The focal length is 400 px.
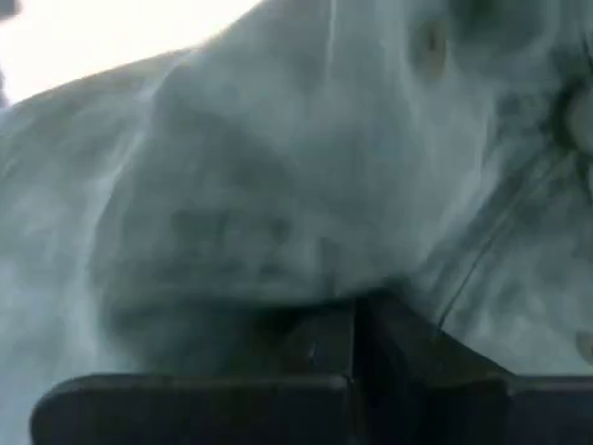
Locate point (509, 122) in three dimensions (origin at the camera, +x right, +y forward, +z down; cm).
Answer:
(4.9, 8.9, -2.3)

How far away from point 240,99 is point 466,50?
49mm

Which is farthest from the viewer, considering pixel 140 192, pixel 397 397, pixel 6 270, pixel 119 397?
pixel 6 270

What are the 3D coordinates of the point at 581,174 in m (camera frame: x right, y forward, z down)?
(0.067, 0.090, -0.011)

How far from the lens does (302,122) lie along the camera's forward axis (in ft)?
0.259

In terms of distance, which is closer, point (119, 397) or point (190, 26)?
point (119, 397)

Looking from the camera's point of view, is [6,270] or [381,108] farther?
[6,270]

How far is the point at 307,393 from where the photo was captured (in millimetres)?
34

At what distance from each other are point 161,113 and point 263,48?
2.5 cm

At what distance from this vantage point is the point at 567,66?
0.086m

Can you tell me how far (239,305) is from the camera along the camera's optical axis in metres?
0.086

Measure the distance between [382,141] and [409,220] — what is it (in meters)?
0.018

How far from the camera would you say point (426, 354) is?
63mm

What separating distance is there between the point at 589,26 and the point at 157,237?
4.06 inches

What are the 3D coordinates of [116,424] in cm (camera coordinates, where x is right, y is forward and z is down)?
(-1.6, 3.5, 1.8)

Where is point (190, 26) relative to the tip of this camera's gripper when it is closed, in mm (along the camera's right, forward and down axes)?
(-51, 30, -87)

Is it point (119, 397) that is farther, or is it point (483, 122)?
point (483, 122)

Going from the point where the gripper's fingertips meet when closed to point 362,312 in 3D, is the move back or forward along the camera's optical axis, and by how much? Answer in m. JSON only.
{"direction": "back", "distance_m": 0.024}

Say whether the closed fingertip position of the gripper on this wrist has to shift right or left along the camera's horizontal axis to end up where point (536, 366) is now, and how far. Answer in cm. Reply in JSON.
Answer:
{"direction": "right", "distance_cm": 4.6}

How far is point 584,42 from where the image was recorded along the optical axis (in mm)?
84

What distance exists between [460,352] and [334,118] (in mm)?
48

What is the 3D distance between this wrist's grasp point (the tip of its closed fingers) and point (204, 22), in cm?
10.3

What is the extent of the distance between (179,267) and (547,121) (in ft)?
0.295

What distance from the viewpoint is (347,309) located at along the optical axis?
0.268 ft

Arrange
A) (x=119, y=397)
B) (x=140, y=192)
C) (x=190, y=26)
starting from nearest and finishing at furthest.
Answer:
(x=119, y=397)
(x=140, y=192)
(x=190, y=26)

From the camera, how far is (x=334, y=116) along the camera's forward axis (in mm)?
78

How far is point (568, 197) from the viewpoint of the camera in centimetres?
9.2
